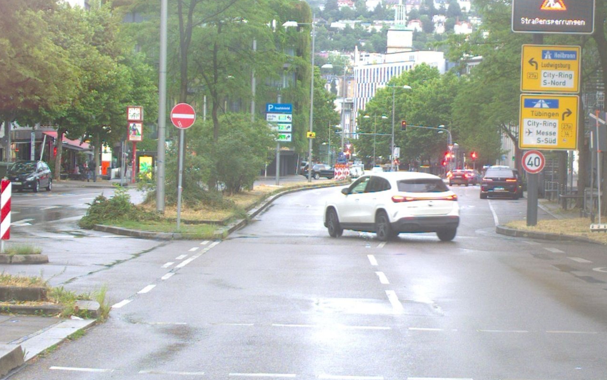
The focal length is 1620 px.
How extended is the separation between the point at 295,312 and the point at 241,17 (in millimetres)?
40235

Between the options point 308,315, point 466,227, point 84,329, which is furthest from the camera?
point 466,227

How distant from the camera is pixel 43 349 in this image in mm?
13693

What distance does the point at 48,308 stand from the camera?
663 inches

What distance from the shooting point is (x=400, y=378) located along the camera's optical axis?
12.6 meters

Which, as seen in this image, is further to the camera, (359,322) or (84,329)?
(359,322)

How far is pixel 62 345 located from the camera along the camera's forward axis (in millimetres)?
14016

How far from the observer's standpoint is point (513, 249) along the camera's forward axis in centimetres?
3389

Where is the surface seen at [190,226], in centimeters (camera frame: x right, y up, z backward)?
(-277, -88, -3998)

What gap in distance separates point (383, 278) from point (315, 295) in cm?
387

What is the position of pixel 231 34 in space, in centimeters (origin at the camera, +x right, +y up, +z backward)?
(-249, 537, -5662)

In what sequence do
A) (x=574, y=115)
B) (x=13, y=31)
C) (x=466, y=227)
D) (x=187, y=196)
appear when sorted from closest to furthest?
(x=466, y=227) → (x=574, y=115) → (x=187, y=196) → (x=13, y=31)

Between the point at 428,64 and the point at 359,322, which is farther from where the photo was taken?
the point at 428,64

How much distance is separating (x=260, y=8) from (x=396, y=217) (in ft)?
52.3

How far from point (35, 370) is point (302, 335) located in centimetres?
394

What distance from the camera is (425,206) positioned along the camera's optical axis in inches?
1439

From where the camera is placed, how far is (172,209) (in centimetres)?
4254

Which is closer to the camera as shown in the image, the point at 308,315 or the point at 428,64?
the point at 308,315

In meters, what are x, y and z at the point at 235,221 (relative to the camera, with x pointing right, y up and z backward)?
(-1.77, -0.82, -42.65)

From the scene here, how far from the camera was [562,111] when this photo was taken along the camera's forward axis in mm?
41563

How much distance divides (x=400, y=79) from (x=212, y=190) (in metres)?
9.23

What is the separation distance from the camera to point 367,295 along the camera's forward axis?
68.5 feet

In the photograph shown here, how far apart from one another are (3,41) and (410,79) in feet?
110
